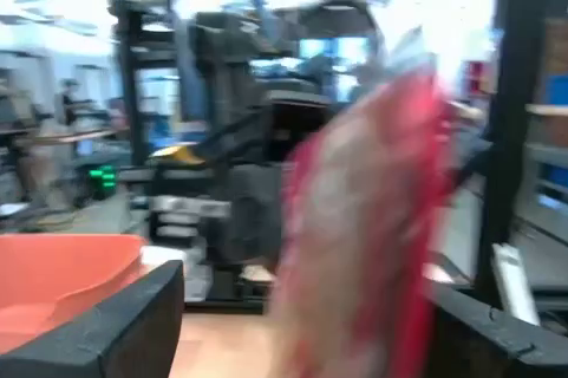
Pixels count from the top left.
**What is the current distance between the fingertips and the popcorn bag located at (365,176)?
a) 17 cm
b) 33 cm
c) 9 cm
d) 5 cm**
d

